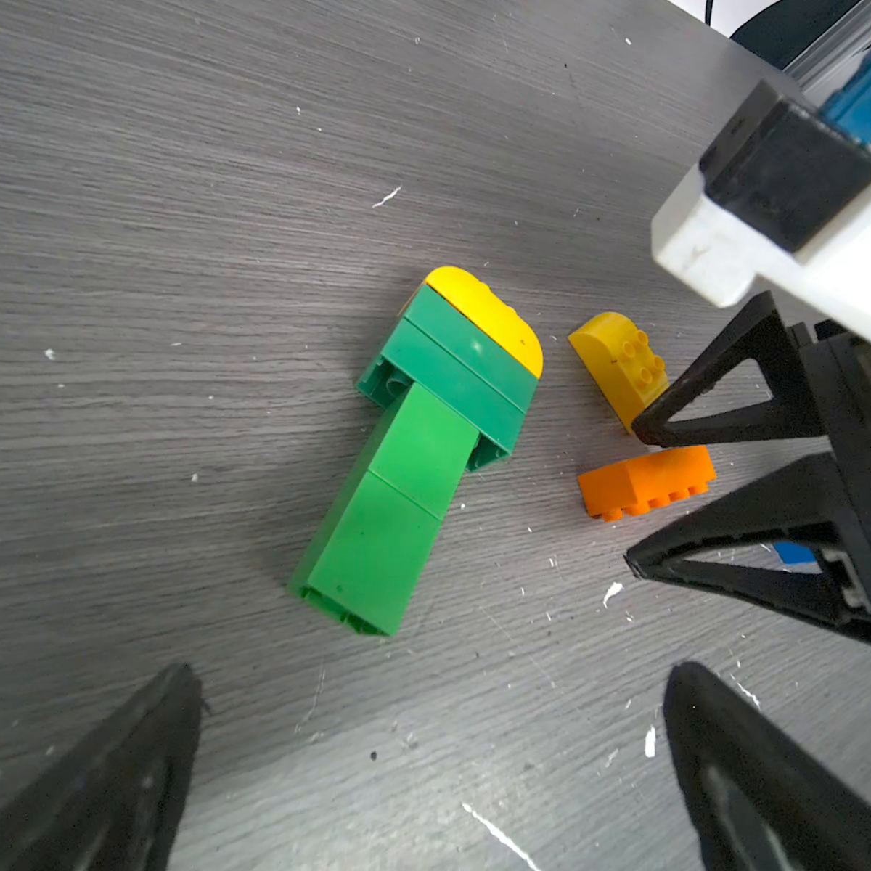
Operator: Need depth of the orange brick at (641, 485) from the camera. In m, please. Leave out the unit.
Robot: 0.221
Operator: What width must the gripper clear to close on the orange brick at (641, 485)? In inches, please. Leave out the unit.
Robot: 0.9
